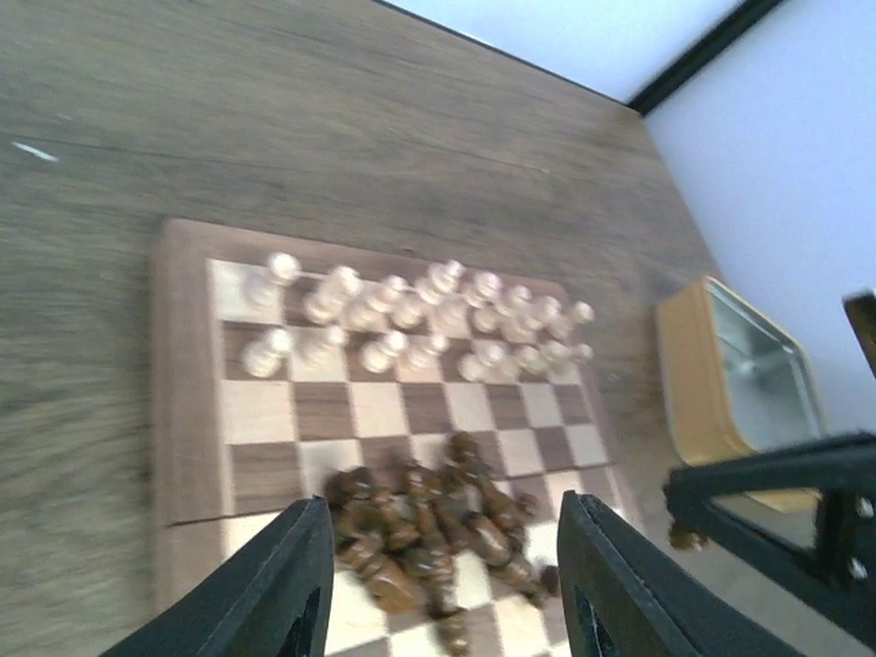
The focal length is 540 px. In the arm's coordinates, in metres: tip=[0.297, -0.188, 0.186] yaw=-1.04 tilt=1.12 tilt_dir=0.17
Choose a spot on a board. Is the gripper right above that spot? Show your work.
Board: at (248, 445)
Spot straight below the gripper: (197, 612)
Offset right in the picture: about 0.001 m
Offset up in the picture: about 0.063 m
Picture right, in the arm's axes = (cos(yaw), sin(yaw)) = (cos(-1.04), sin(-1.04)) = (0.506, -0.862)
Picture up, in the arm's axes = (-sin(yaw), cos(yaw)) = (0.862, 0.506)
Move = offset right * picture right + offset up * picture up = 0.001 * (0.506, -0.862) + 0.063 * (0.862, 0.506) = (0.055, 0.031) m
Goal = tip + move = (0.297, -0.188) + (0.055, 0.031) = (0.352, -0.157) m
Length of the move = sqrt(0.055^2 + 0.031^2) = 0.063 m
Lined up (within 0.02 m)? 0.063 >= 0.02, so no
